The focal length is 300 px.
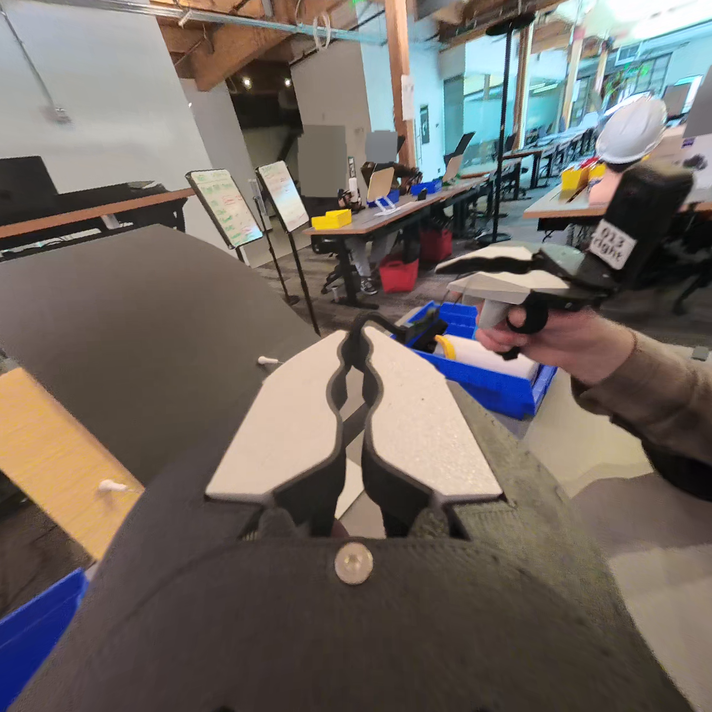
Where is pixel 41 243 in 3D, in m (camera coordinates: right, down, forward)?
(-1.293, -0.462, 1.229)

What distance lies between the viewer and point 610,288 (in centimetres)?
25.7

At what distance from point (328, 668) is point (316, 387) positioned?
0.204 ft

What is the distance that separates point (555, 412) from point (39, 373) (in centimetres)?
70.0

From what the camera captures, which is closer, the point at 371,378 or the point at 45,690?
the point at 45,690

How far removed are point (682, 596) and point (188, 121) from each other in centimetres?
536.4

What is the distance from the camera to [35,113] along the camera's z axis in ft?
9.390

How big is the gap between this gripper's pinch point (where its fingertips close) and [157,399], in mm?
291

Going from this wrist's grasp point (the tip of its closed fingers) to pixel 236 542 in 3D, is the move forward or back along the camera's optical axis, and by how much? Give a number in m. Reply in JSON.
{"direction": "back", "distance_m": 0.088}

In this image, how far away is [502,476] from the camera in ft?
0.219

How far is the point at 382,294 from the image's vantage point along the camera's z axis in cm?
300.5

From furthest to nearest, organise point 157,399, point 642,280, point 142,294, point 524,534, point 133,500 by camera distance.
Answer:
point 642,280
point 142,294
point 157,399
point 133,500
point 524,534

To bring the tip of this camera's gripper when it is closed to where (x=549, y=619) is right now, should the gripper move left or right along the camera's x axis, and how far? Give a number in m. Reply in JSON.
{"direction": "right", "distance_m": 0.027}

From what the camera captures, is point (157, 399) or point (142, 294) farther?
point (142, 294)

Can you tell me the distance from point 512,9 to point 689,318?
6427 mm

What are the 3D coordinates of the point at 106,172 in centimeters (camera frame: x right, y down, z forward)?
(-276.6, -203.8, 331.4)

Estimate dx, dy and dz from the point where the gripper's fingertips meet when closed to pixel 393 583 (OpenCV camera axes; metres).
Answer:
(0.005, 0.046, -0.096)

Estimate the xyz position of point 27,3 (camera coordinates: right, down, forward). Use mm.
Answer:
(-2957, -3177, 2690)

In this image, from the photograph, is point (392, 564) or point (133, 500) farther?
point (133, 500)

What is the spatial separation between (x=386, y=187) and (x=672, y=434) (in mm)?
2844

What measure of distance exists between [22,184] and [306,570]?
5.807 ft

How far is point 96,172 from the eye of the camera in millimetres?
3253

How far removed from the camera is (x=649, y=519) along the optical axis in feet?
1.188

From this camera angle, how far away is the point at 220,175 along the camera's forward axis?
53.16 inches

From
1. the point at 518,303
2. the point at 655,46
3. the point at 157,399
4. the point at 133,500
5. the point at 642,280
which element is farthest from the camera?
the point at 655,46

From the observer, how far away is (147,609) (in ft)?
0.144

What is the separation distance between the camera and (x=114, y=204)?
114.4 cm
